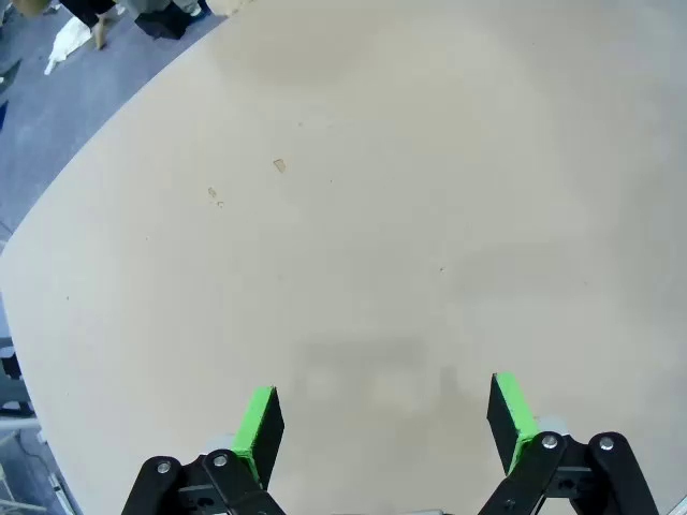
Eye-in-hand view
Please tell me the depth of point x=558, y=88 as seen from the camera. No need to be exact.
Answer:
24 cm
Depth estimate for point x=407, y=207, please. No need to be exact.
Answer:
25 cm
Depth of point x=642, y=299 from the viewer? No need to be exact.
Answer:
20 cm
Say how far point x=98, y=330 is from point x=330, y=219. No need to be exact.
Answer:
23 cm
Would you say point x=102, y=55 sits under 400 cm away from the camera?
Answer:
Yes
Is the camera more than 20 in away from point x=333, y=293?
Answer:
No
